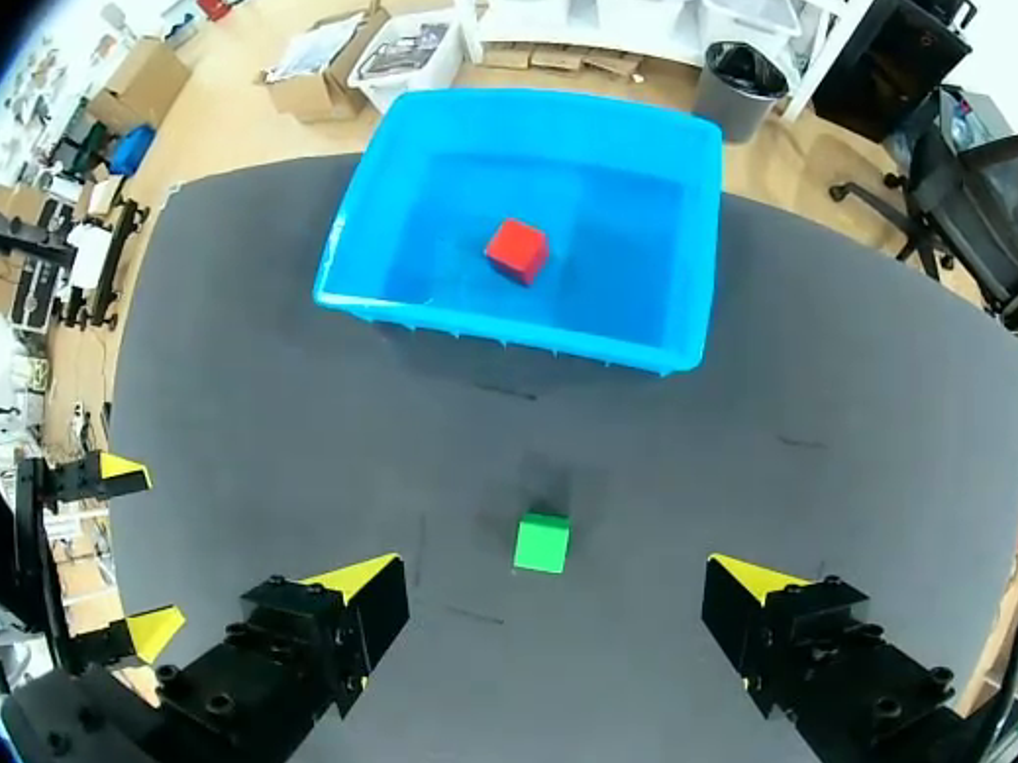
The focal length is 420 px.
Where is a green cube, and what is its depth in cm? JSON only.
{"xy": [542, 532], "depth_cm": 23.7}
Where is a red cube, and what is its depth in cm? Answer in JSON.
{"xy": [520, 248], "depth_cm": 23.9}
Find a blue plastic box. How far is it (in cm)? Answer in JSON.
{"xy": [620, 179], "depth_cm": 27.0}
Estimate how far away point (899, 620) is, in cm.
25.5
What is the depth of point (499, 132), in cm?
24.5
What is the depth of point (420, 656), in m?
0.265
